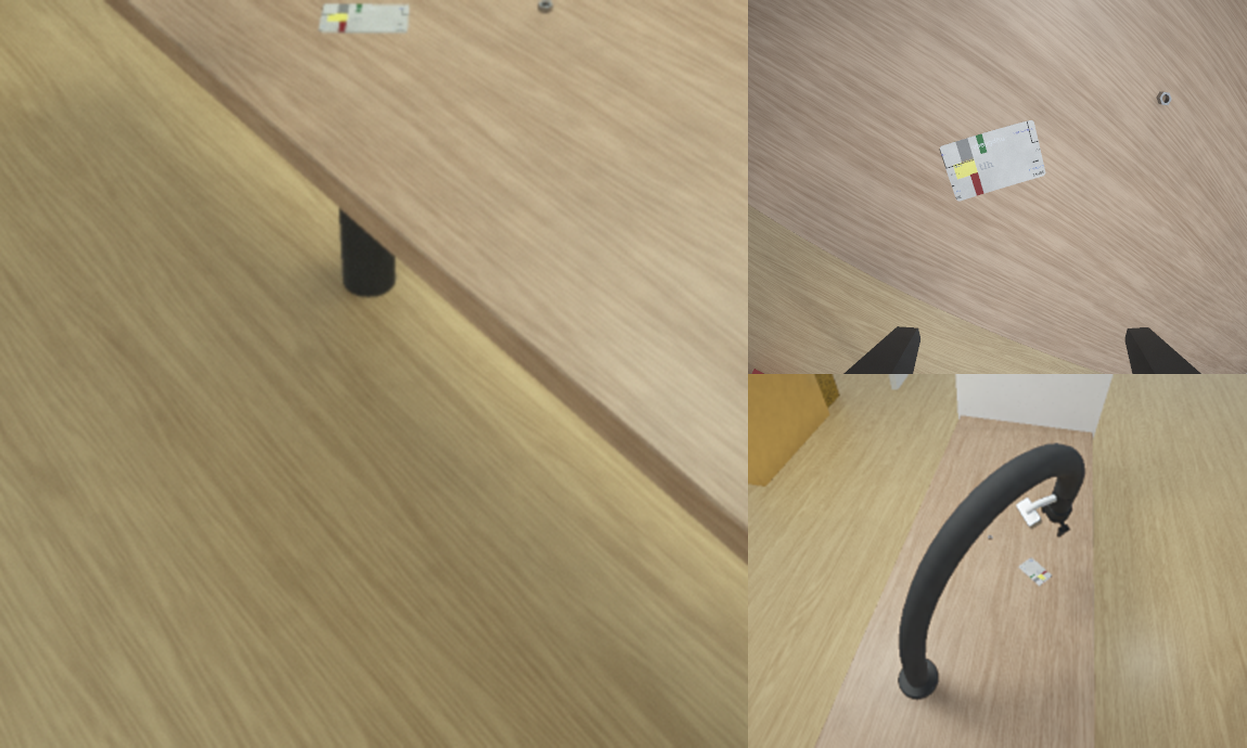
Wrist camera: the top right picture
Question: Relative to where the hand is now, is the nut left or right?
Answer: Right

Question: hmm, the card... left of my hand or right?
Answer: Left

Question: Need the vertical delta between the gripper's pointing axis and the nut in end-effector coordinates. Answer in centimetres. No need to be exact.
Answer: 7cm up

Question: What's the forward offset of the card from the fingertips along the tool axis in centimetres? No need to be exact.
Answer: ~21cm

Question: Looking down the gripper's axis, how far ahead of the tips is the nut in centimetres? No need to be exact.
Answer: ~24cm

